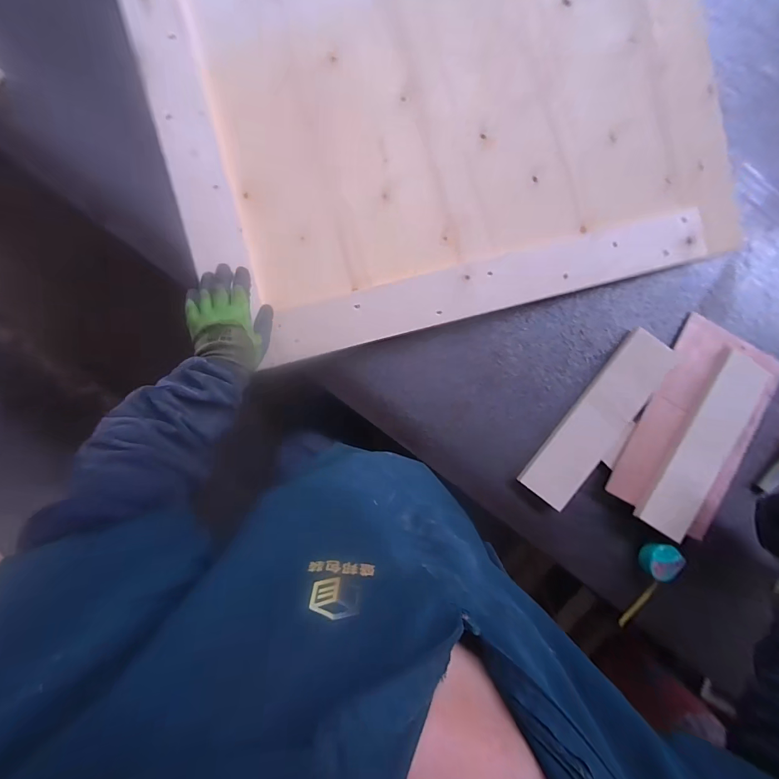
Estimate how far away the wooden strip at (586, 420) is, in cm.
69.5
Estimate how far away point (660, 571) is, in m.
0.713
